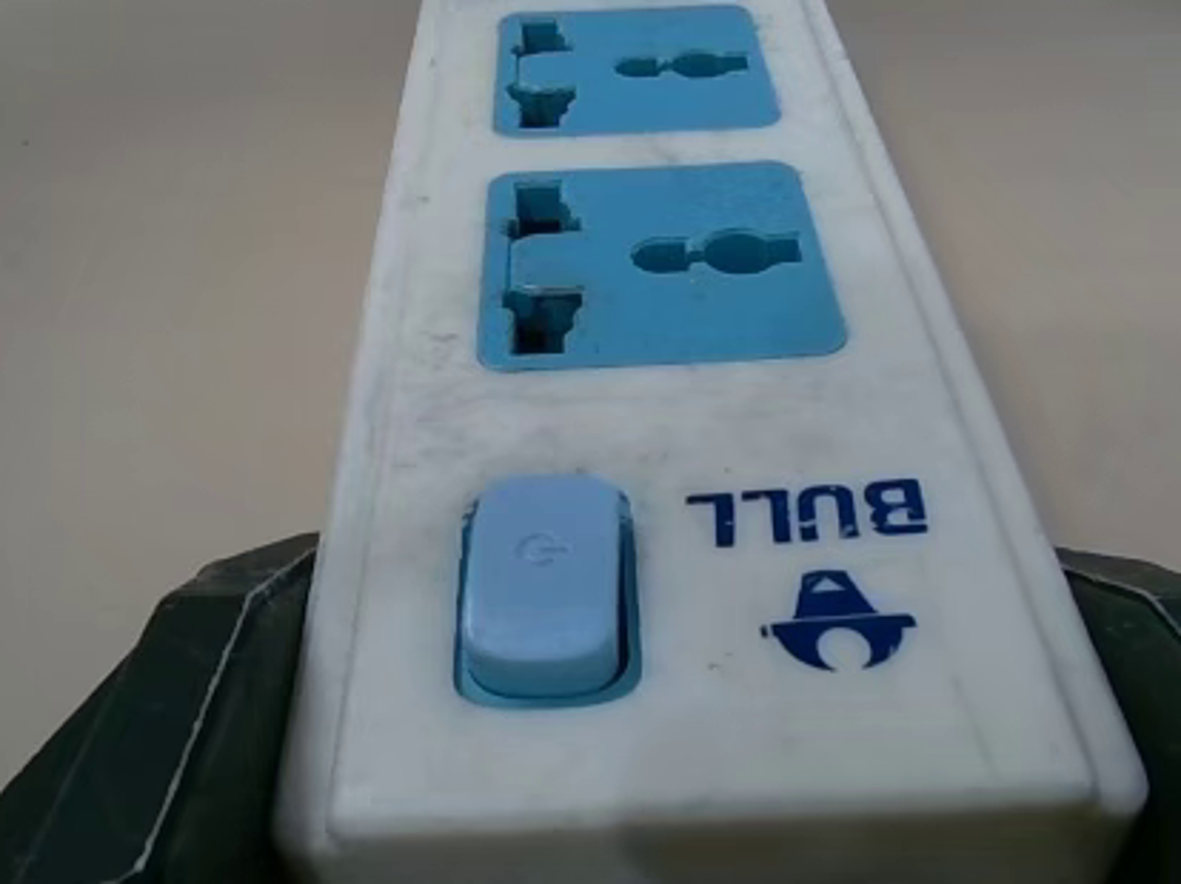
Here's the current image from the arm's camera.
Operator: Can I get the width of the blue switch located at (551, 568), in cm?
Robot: Close to 1.1 centimetres.
